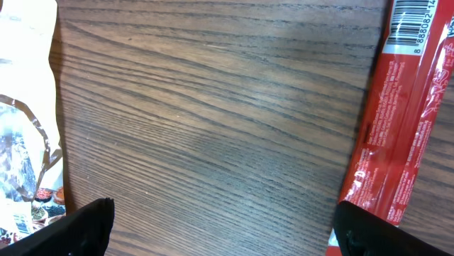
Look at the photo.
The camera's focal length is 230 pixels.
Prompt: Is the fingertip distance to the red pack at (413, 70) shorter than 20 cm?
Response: Yes

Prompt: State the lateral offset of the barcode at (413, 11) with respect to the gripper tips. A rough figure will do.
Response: Right: 8 cm

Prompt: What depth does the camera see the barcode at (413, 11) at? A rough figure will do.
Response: 10 cm

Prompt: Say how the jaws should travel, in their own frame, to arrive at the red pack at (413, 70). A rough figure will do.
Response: Right: 8 cm, up: 5 cm, forward: 3 cm

